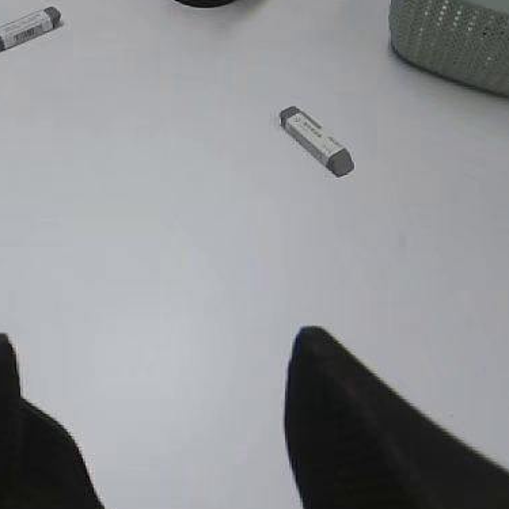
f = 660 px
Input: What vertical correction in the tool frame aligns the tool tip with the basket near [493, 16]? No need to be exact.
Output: 1 in up
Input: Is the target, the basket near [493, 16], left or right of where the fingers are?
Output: right
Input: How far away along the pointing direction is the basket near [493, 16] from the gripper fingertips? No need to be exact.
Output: 14 in
